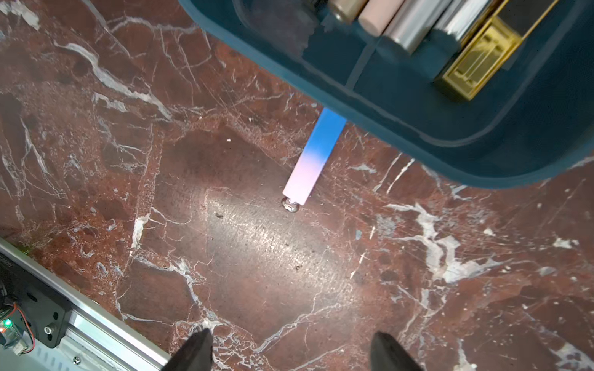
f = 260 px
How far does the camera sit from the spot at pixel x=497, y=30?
The spot at pixel x=497, y=30 appears at a camera distance of 16.2 cm.
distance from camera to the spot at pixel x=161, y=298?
The z-distance from the camera to the spot at pixel x=161, y=298 is 26.9 cm.
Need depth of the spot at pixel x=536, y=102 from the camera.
From the lens, the spot at pixel x=536, y=102 is about 17.3 cm away.
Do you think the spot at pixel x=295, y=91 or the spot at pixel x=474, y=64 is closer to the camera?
Comparing the spot at pixel x=295, y=91 with the spot at pixel x=474, y=64, the nearer to the camera is the spot at pixel x=474, y=64.
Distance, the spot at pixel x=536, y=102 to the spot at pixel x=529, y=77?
The actual distance between the spot at pixel x=536, y=102 and the spot at pixel x=529, y=77 is close to 1.9 cm.
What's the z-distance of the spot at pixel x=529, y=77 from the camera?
The camera sees the spot at pixel x=529, y=77 at a depth of 18.1 cm.
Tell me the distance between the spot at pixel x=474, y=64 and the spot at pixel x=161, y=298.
The straight-line distance between the spot at pixel x=474, y=64 and the spot at pixel x=161, y=298 is 33.3 cm.
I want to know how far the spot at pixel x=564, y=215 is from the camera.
The z-distance from the camera to the spot at pixel x=564, y=215 is 19.4 cm.
